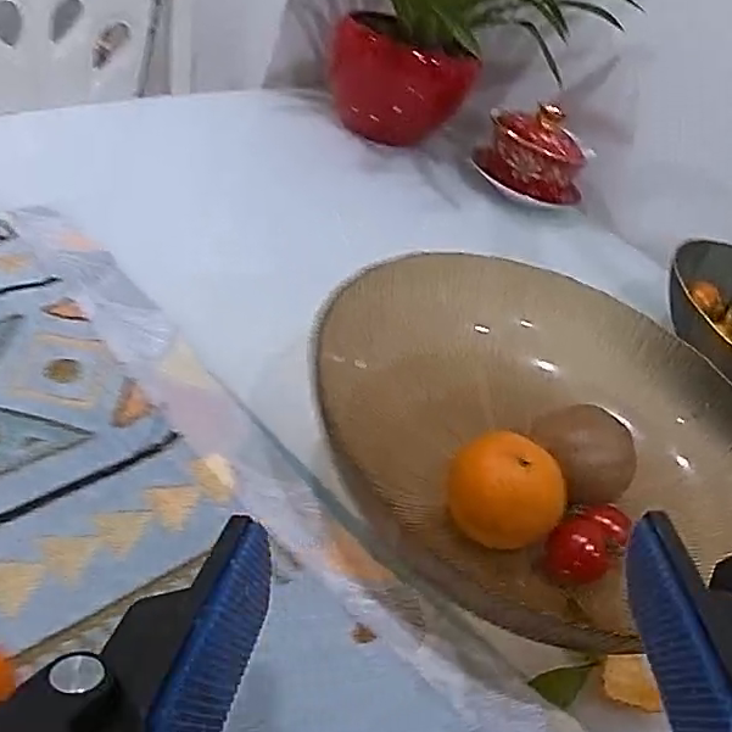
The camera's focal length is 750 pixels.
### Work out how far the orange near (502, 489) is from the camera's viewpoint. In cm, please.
33.9 centimeters

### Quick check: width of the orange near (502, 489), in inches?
2.2 inches

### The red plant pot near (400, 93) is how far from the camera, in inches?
27.6 inches

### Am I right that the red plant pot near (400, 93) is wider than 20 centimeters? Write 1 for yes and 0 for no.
0

